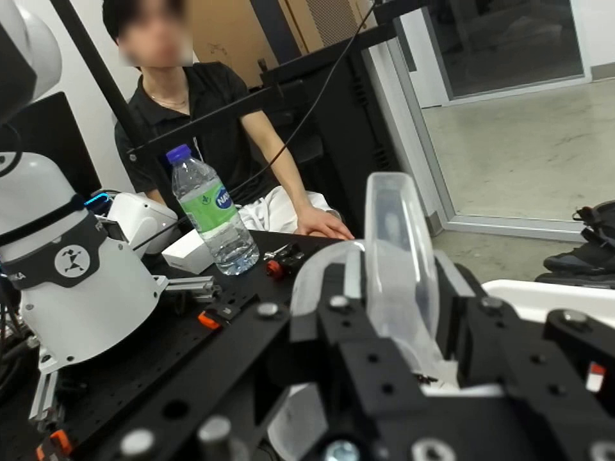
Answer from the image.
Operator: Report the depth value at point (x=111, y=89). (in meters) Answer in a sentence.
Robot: It's roughly 0.827 m from the lens.
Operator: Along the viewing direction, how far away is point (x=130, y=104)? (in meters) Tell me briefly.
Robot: 1.449 m or so.
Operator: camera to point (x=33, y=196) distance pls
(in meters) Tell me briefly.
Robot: Roughly 0.508 m.
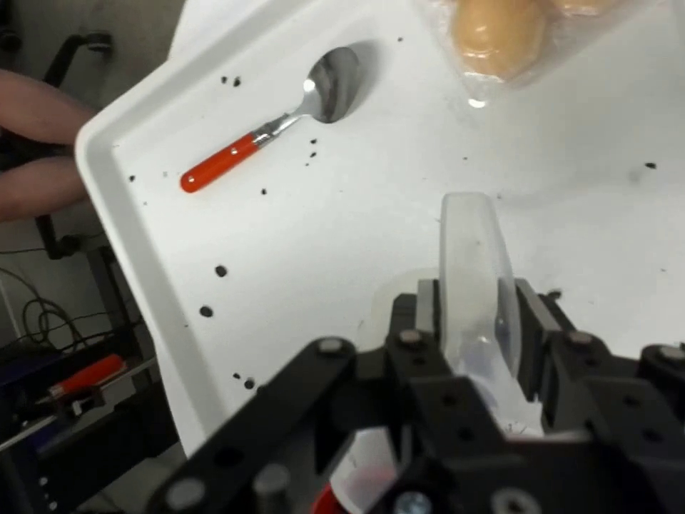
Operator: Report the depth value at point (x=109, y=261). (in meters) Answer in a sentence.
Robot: It's roughly 1.708 m from the lens.
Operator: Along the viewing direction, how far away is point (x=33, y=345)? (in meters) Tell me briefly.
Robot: 2.121 m or so.
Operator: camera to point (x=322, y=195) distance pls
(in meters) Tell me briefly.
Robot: Roughly 0.377 m.
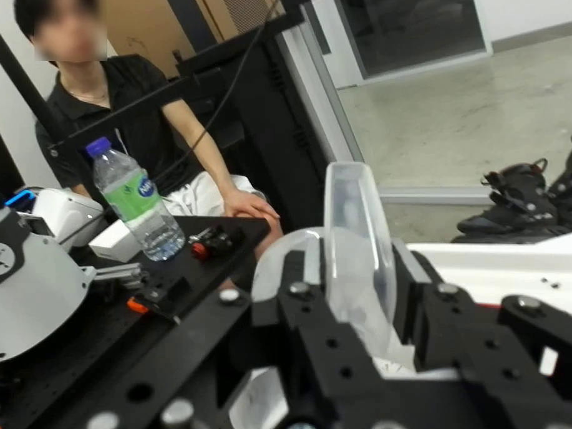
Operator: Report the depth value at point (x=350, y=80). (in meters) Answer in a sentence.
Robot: It's roughly 4.645 m from the lens.
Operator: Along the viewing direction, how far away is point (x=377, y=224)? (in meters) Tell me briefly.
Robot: 0.176 m or so.
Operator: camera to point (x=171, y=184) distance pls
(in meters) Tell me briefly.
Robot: Roughly 1.576 m.
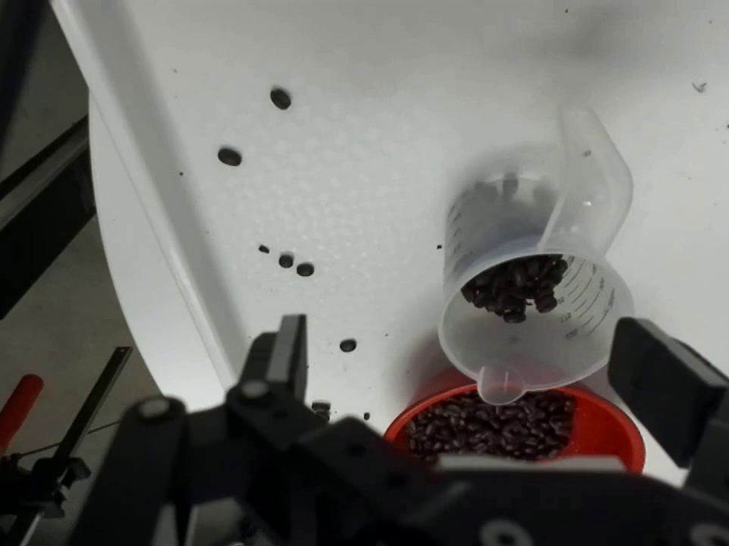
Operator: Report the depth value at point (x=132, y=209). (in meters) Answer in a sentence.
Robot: It's roughly 0.330 m from the lens.
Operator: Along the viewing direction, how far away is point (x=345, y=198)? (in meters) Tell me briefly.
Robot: 0.320 m or so.
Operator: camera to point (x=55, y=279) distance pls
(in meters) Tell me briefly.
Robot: Roughly 1.320 m.
